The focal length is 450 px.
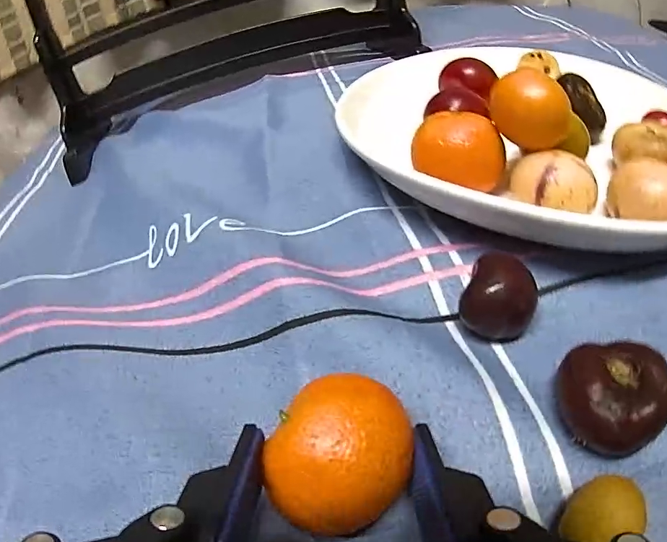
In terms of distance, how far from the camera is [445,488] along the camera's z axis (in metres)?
0.083

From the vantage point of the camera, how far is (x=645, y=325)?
0.146 metres

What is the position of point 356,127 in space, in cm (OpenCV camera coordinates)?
(1.3, -8.2, 24.3)

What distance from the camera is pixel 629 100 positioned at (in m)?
0.269

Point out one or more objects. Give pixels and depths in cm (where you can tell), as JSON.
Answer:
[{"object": "dark brown fruit", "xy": [614, 396], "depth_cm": 11.1}, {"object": "bright orange tangerine", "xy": [337, 452], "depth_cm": 9.9}, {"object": "white oval plate", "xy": [384, 112], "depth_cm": 27.7}, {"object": "thin black cable", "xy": [102, 347]}, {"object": "dark plum", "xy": [497, 306], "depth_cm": 14.8}]

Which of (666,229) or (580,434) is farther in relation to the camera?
(666,229)

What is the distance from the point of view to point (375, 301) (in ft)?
0.581

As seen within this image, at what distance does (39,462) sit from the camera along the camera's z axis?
138 millimetres

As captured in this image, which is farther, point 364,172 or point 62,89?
point 62,89

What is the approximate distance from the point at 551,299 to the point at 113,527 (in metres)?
0.186

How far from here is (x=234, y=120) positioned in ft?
1.114

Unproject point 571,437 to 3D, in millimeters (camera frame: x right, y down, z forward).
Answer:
(78, 52, 122)

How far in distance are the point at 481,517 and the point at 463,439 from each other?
55 millimetres

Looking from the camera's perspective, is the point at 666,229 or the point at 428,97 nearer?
the point at 666,229

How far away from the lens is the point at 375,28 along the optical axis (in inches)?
16.15

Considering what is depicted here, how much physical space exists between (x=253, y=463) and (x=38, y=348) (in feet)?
0.498

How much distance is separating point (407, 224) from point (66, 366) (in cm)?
17.1

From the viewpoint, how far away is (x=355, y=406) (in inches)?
4.23
